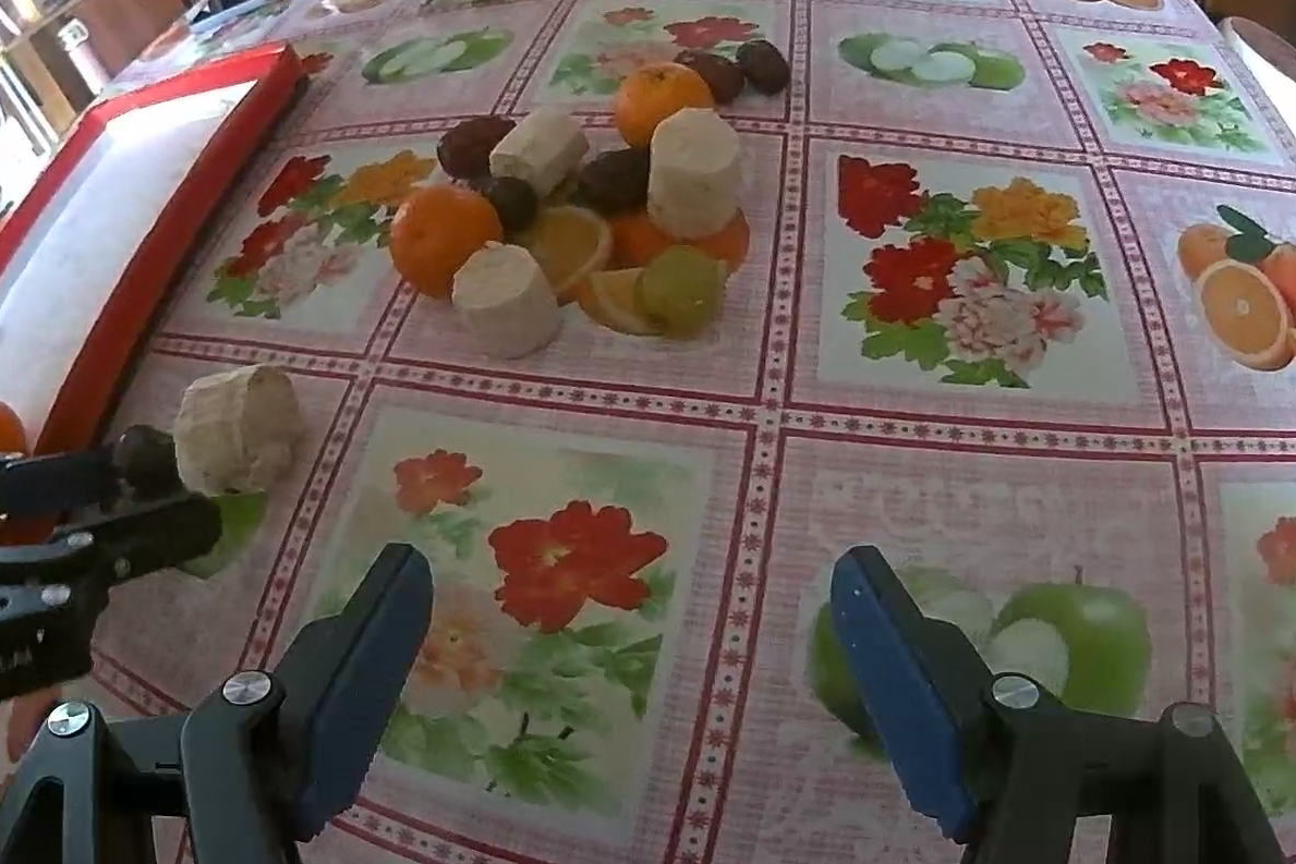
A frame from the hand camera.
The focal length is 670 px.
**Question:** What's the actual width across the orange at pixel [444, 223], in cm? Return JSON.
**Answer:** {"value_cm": 3}

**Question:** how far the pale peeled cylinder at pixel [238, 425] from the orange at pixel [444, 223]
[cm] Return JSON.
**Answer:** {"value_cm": 8}

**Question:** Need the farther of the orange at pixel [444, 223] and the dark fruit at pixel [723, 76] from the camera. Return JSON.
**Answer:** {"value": "dark fruit"}

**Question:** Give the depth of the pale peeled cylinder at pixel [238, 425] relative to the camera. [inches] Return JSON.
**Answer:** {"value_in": 6}

